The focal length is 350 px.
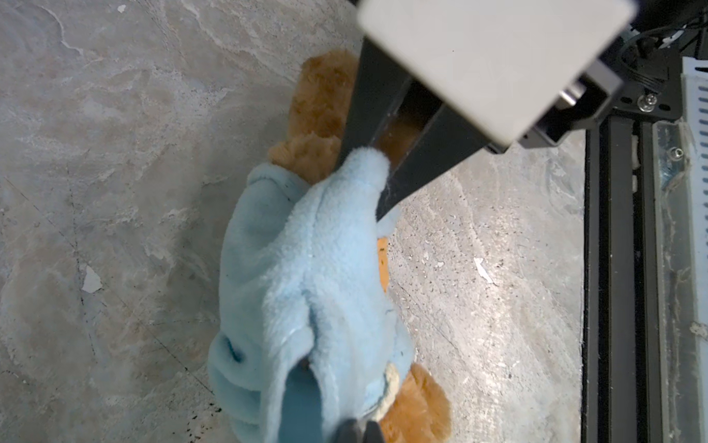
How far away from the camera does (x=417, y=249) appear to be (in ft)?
0.95

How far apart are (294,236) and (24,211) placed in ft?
1.02

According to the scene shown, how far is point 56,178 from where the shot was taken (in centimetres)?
30.2

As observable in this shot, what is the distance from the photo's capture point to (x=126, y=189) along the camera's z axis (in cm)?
30.0

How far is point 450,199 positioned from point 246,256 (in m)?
0.20

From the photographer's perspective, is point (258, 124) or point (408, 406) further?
point (258, 124)

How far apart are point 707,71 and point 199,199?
488mm

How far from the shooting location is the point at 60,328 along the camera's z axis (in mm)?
270

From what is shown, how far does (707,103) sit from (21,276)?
61.9cm

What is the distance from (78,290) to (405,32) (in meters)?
0.33

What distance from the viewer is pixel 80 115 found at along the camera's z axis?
31.7 cm

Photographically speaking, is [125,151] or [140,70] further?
[140,70]

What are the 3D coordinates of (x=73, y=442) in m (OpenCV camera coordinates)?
(-0.205, 0.151, 0.250)

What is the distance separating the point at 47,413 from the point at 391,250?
0.929 feet

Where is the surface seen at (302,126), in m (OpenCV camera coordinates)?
(-0.029, -0.049, 0.196)

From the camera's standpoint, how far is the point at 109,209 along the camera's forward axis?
29.5 centimetres

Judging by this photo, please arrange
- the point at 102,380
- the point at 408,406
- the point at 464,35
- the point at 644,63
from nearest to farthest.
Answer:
the point at 464,35 < the point at 408,406 < the point at 102,380 < the point at 644,63

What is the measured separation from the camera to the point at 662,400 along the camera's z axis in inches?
10.29

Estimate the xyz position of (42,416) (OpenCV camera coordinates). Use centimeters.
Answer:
(-23.1, 13.5, 25.4)

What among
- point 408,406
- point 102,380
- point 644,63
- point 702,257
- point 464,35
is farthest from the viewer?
point 644,63

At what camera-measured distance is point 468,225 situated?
297mm

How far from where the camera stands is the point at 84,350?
266 mm

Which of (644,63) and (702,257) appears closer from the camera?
(702,257)
